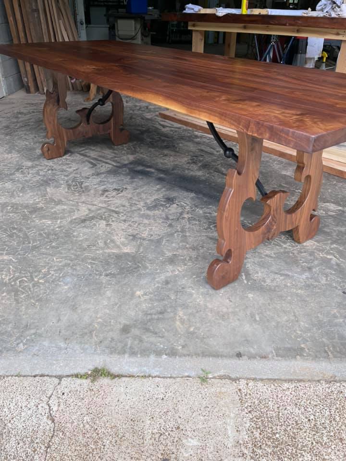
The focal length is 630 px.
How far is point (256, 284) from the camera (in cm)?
264.2
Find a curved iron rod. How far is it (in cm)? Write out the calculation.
Location: (232, 155)
Edge pixels: (206, 122), (266, 194)
Size in the image = sqrt((266 - 206)^2 + (194 - 122)^2) = 94 px
True size: about 42.9 cm
Distance from the camera = focal length * true size / size in the image = 630 * 42.9 / 94 = 287.5 cm
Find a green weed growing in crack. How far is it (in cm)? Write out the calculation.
Location: (95, 374)
Edge pixels: (73, 376), (115, 374)
Size in the image = sqrt((115 - 73)^2 + (376 - 374)^2) = 42 px
True size: about 15.0 cm
Distance from the camera = focal length * true size / size in the image = 630 * 15.0 / 42 = 225.0 cm
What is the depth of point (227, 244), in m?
2.543
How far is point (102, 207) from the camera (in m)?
3.288
